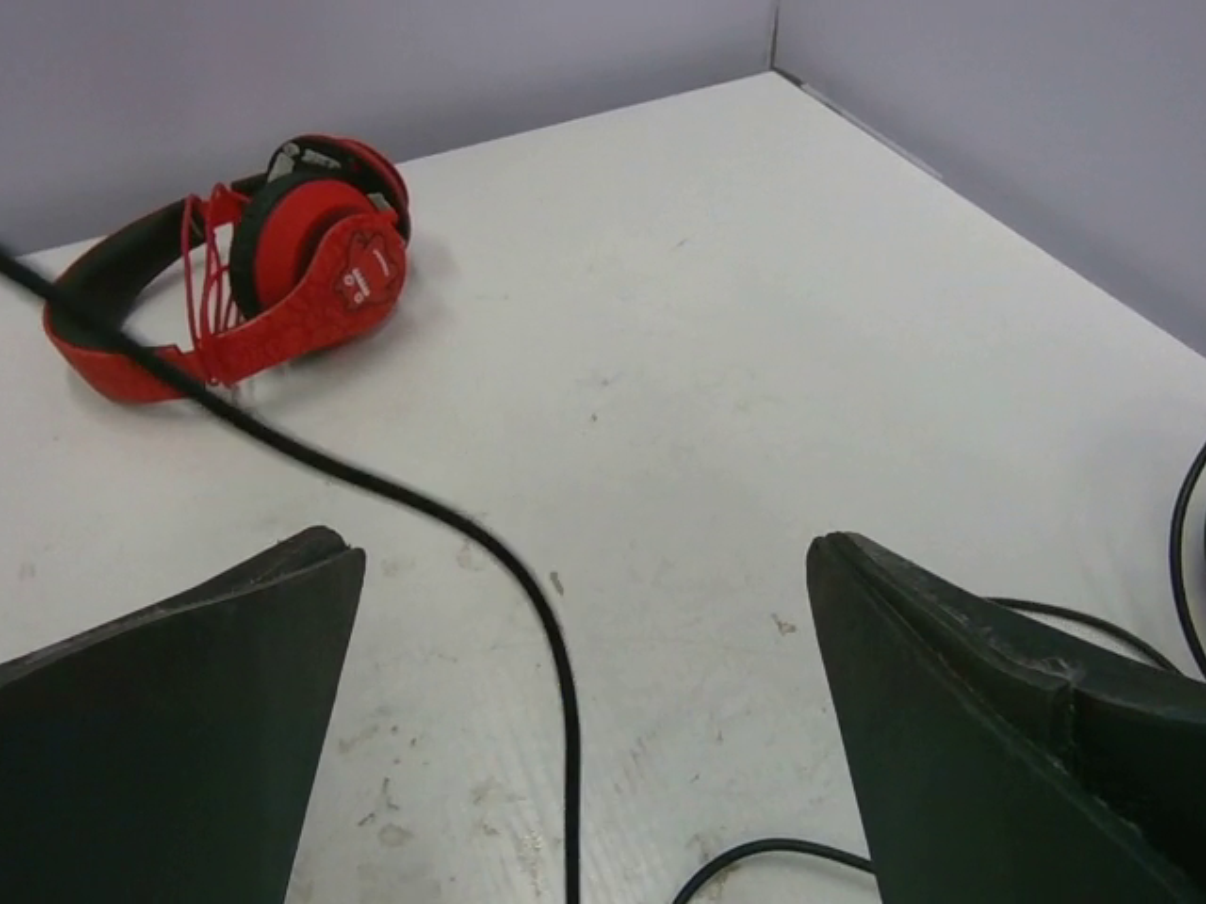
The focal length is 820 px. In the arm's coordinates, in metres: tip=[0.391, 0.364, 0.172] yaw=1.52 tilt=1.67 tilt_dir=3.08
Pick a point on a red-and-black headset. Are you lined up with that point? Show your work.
Red-and-black headset: pixel (317, 268)
Spot straight below the gripper: (599, 864)
Offset right in the image: about -0.132 m
Offset up in the image: about 0.250 m
Image right, in the arm's axes = (cos(yaw), sin(yaw)) = (cos(1.52), sin(1.52)) = (0.051, 0.999)
Image up, in the arm's axes = (-sin(yaw), cos(yaw)) = (-0.999, 0.051)
Move = offset right * image right + offset up * image up = -0.132 * (0.051, 0.999) + 0.250 * (-0.999, 0.051) = (-0.256, -0.119) m
New position = tip + move = (0.391, 0.364) + (-0.256, -0.119) = (0.135, 0.245) m
Distance to move = sqrt((-0.256)^2 + (-0.119)^2) = 0.282 m
Lined up (within 0.02 m)? 0.282 >= 0.02, so no
